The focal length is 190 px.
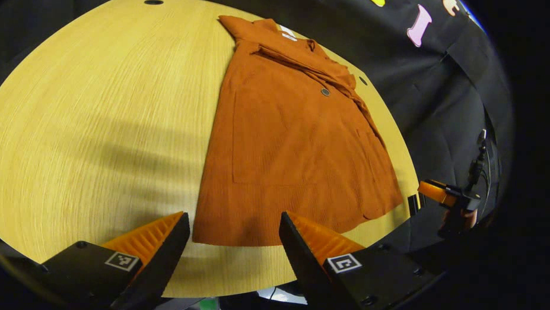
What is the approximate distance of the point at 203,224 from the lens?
0.491ft

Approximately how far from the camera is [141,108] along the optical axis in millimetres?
153

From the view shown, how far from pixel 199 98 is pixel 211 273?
0.696 feet

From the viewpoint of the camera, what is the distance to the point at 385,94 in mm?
906

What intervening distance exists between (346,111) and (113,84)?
0.423 metres

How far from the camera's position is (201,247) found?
14.0 centimetres

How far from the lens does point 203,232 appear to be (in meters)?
0.147

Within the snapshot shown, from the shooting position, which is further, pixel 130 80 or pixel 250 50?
pixel 250 50

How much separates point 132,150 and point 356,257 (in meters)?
0.193

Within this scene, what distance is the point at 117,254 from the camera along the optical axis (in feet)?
0.188

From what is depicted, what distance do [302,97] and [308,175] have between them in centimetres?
15.9

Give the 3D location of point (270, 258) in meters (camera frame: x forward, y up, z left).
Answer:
(0.171, -0.122, -0.001)

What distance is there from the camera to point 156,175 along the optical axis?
0.142 metres

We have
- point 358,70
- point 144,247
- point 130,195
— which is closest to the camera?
point 144,247

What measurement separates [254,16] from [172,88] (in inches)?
19.15

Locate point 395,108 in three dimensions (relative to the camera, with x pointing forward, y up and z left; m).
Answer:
(0.886, 0.265, -0.693)

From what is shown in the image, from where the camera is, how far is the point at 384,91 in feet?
2.987

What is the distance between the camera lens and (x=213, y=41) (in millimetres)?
266

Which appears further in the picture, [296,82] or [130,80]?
[296,82]

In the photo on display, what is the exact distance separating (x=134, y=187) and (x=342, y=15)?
78.2 cm

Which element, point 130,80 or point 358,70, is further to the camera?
point 358,70

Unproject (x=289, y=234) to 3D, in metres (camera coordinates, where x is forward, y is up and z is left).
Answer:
(0.128, -0.065, -0.013)

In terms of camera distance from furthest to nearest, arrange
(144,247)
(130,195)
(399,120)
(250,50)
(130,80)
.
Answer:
(399,120)
(250,50)
(130,80)
(130,195)
(144,247)
